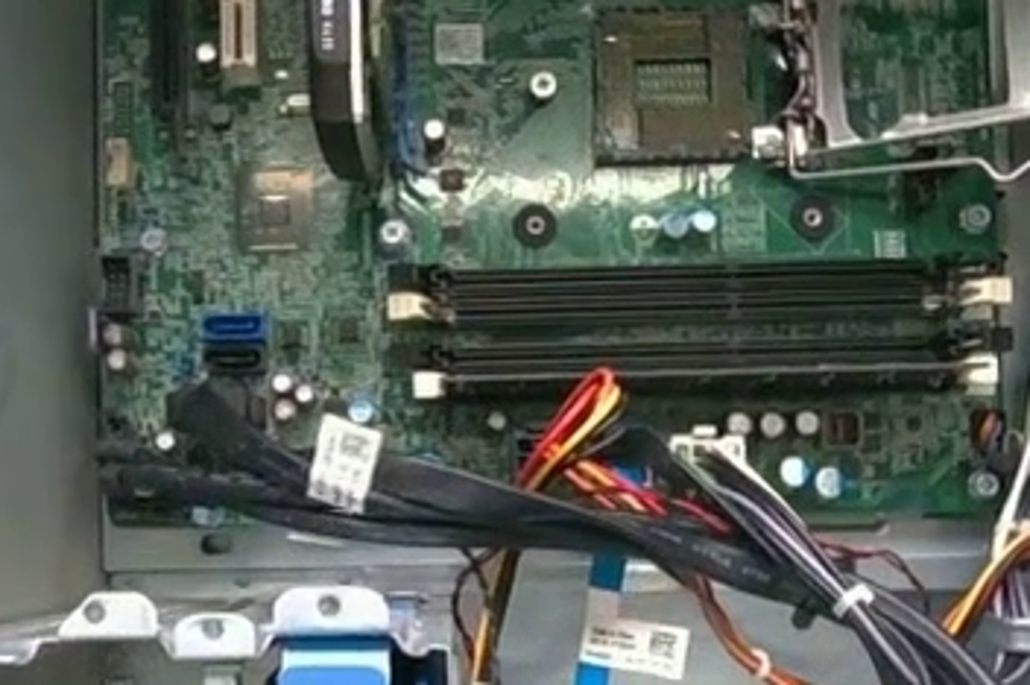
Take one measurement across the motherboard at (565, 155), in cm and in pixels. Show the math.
Real size: about 23.0 cm
Opposite edges: (100, 155), (970, 155)
Apparent size = 970 - 100 = 870 px
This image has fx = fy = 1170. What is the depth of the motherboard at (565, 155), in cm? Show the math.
Distance from the camera = focal length * real size / apparent size = 1170 * 23.0 / 870 = 30.9 cm
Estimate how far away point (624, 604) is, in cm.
27.5
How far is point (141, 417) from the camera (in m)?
0.319
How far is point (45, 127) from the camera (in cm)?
28.3
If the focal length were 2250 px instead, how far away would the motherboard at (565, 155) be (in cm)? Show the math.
Distance from the camera = focal length * real size / apparent size = 2250 * 23.0 / 870 = 59.5 cm
